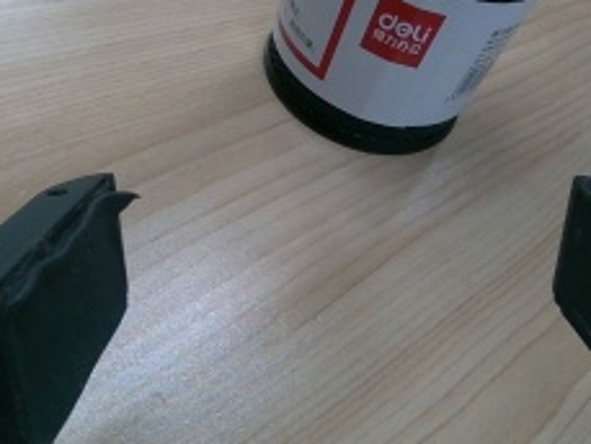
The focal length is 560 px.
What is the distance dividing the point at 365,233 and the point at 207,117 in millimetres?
69

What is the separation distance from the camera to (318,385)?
0.155 metres

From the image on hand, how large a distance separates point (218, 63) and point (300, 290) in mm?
99

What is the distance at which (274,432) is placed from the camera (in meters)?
0.146

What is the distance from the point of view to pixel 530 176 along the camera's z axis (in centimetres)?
22.5

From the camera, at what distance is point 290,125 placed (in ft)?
0.678

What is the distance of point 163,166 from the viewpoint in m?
0.182

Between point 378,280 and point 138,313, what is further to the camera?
point 378,280

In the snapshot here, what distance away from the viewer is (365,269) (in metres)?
0.180

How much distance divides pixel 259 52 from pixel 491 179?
0.105m

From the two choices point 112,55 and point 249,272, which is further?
point 112,55

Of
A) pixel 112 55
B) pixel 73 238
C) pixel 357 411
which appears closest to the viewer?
pixel 73 238

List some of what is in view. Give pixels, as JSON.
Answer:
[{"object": "mesh pen cup", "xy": [406, 27]}]

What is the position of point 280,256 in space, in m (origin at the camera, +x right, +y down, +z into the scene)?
(-0.005, 0.011, 0.175)

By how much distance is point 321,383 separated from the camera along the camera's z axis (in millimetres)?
156

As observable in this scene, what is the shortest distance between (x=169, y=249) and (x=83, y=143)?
0.046 m

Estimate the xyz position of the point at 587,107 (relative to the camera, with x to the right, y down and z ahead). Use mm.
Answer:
(140, -55, 264)

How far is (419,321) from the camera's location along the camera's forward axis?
17.4 centimetres
